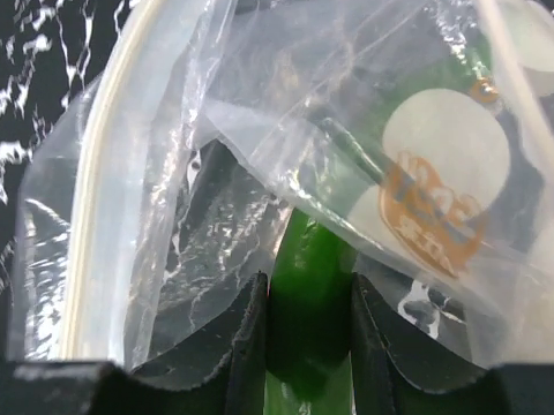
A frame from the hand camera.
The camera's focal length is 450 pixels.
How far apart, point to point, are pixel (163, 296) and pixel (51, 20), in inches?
about 8 in
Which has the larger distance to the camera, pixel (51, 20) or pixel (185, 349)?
pixel (51, 20)
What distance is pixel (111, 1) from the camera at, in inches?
about 12 in
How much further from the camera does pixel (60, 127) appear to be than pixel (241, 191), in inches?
about 2 in
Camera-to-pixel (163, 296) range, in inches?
about 11 in
